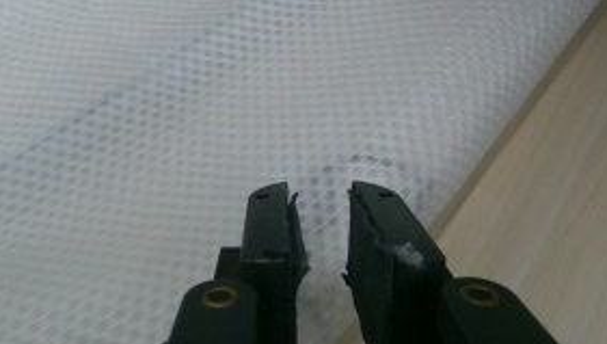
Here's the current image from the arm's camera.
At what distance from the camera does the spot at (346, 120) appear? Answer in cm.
15.3

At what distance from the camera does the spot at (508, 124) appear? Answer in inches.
6.7

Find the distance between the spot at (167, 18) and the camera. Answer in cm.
18.4

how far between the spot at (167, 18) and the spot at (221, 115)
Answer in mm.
53

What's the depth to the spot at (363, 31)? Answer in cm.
17.7

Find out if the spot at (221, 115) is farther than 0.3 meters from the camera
no

